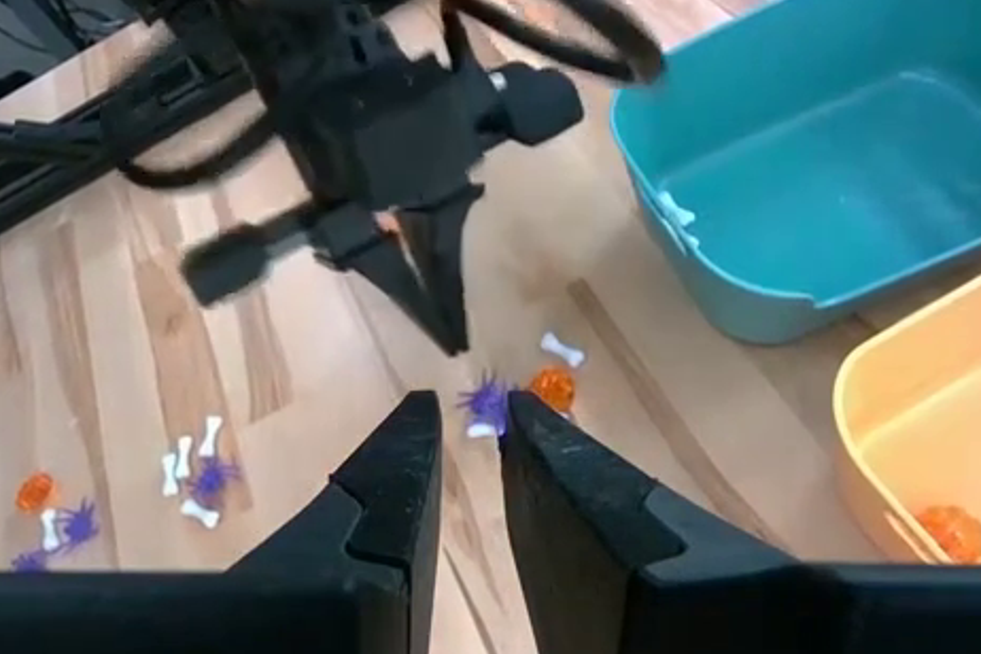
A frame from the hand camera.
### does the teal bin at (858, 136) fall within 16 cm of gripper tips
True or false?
False.

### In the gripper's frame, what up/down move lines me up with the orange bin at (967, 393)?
Down 8 cm.

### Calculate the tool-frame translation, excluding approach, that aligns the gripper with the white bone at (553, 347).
Right 6 cm, then down 9 cm.

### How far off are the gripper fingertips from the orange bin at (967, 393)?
~29 cm.

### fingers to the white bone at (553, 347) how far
~27 cm.

